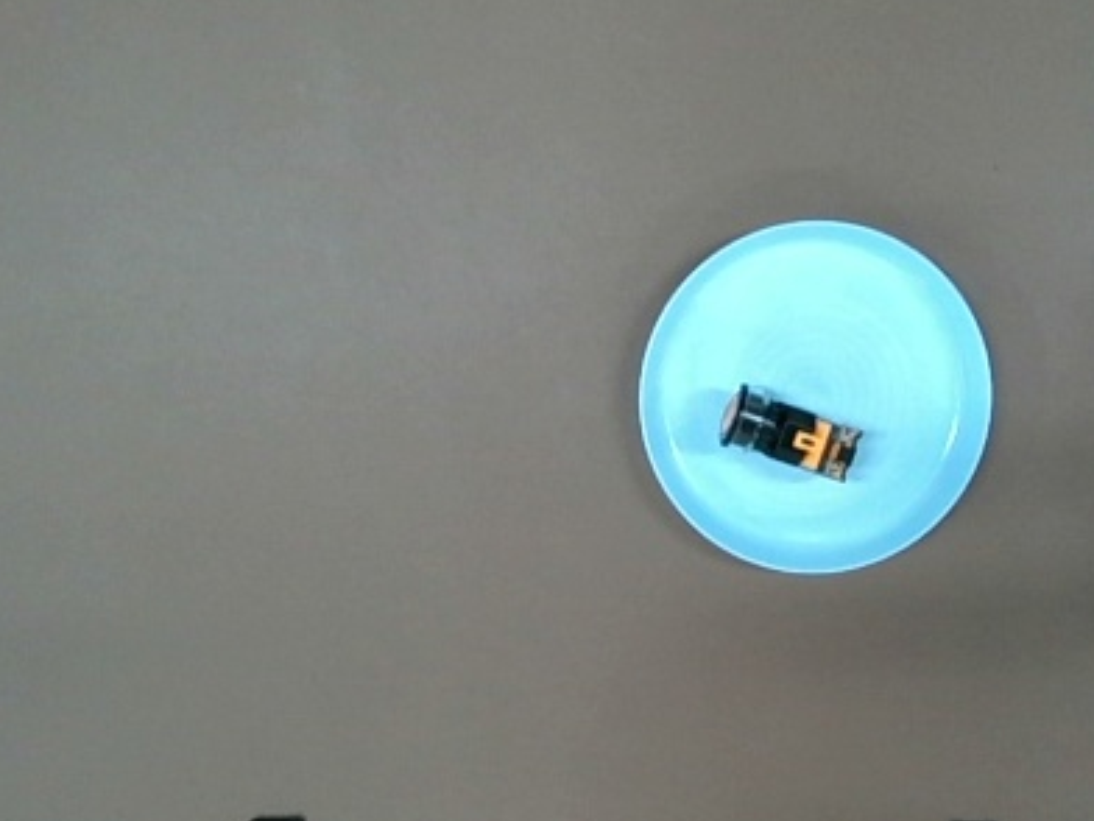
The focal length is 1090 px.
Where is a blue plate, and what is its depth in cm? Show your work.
Location: (827, 314)
Edges: (640, 396), (992, 396)
Apparent size = 992 - 640 = 352 px
Actual size: about 18.7 cm
Depth = focal length * actual size / apparent size = 1090 * 18.7 / 352 = 57.9 cm
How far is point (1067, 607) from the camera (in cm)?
60.5
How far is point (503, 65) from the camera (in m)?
0.567
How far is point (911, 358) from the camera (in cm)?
58.3
